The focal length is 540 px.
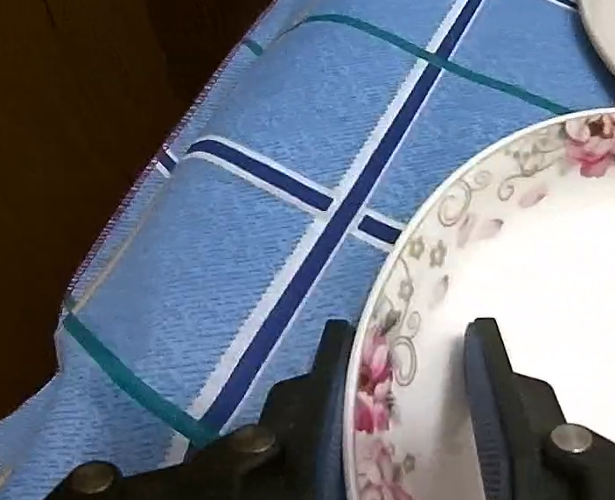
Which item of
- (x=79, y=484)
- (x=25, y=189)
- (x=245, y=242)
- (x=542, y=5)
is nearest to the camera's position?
(x=79, y=484)

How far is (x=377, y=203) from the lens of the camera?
16.3cm

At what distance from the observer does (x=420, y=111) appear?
18.1 cm

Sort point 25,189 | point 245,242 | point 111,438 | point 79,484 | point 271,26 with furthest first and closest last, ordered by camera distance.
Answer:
point 25,189 > point 271,26 > point 245,242 > point 111,438 > point 79,484

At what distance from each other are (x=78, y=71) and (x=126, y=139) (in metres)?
0.106

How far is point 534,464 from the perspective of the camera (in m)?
0.073

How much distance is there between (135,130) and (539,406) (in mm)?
526

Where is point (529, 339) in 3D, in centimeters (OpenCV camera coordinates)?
(5.6, 2.4, 12.8)

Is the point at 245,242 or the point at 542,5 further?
the point at 542,5

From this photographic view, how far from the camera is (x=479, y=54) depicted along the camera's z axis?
0.195m

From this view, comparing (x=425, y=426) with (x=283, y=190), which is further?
(x=283, y=190)

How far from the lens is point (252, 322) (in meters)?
0.145

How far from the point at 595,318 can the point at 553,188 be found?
0.038m

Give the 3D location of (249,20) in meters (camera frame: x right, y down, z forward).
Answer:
(-0.054, -0.190, 0.423)

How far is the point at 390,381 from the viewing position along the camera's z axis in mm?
113

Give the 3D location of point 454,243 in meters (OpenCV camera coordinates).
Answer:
(0.036, -0.001, 0.128)

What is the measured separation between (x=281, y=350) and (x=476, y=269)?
5.5 cm

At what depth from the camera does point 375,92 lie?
18.7 cm

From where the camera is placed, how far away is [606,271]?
0.435 ft

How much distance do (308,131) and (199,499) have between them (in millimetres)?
135

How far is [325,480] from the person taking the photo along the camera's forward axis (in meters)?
0.079

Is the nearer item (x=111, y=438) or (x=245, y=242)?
(x=111, y=438)

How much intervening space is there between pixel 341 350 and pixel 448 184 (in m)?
0.046
